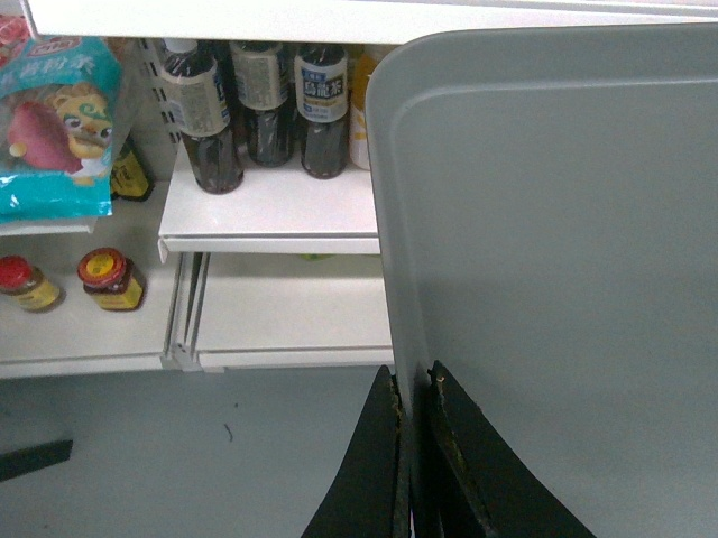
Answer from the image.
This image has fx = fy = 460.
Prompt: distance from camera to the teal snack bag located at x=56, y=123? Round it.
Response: 54 cm

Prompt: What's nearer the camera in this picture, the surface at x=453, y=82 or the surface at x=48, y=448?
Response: the surface at x=453, y=82

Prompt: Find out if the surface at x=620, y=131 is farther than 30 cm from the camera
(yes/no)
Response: no

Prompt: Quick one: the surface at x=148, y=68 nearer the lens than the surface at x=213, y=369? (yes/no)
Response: yes

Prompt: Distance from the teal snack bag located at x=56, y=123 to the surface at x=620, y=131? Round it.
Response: 62 cm

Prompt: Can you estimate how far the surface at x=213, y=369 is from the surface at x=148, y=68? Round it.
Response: 55 cm

